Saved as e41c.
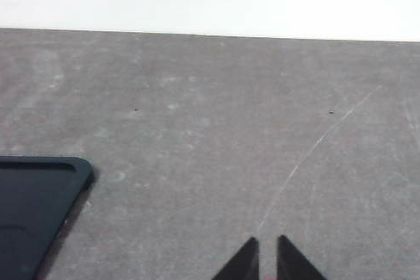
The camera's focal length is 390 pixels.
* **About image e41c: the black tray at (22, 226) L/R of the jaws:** Left
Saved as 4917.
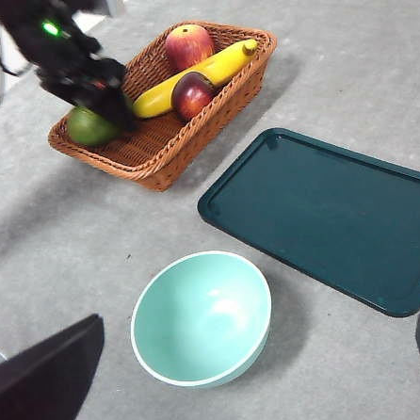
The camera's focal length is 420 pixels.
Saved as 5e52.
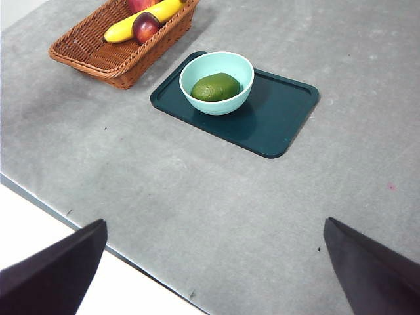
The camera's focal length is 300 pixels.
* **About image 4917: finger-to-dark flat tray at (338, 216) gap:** 33.6 centimeters
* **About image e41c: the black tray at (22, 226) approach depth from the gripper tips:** 13.6 centimeters
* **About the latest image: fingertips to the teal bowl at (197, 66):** 42.3 centimeters
